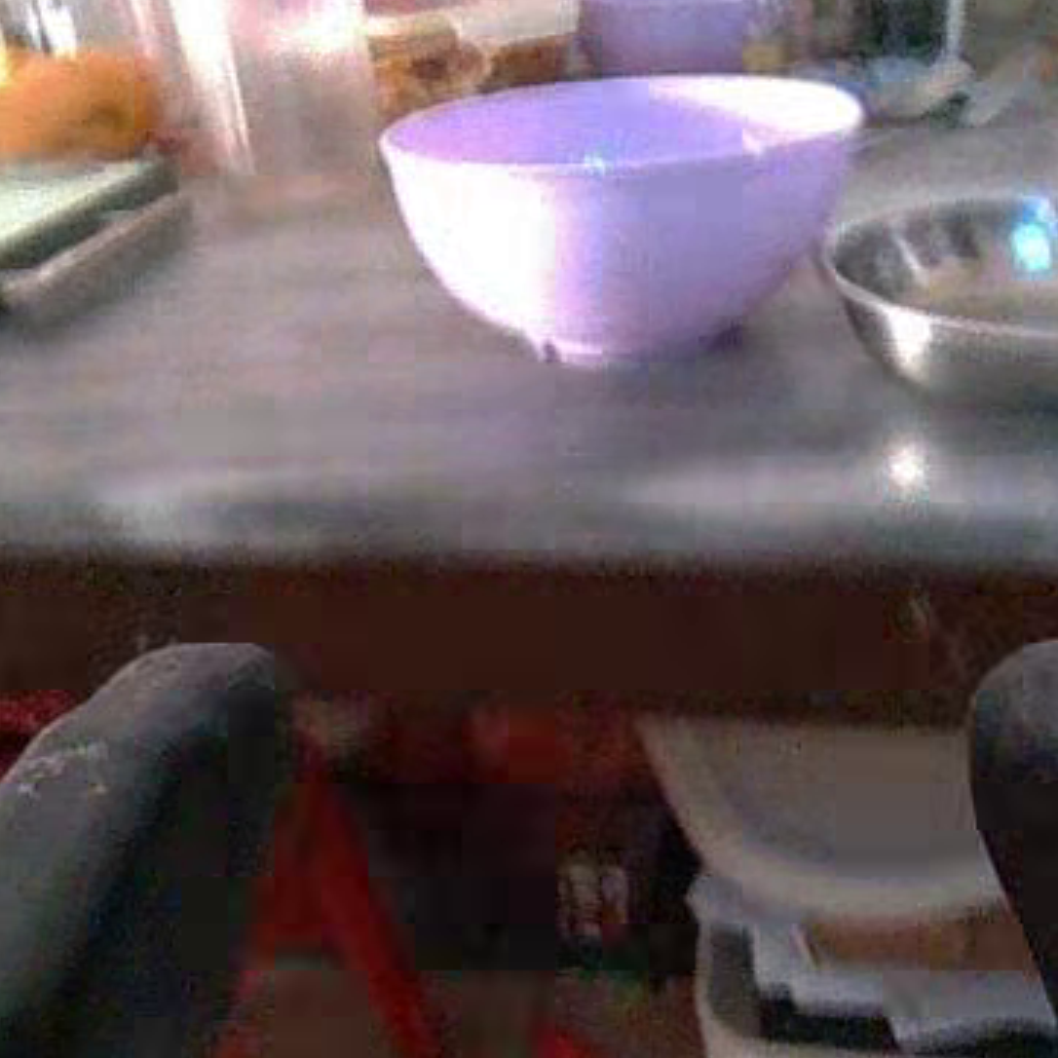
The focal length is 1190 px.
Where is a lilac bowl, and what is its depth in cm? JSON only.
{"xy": [618, 217], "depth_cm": 29.8}
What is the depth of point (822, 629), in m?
0.293
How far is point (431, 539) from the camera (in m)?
0.296
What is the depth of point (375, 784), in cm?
94.6
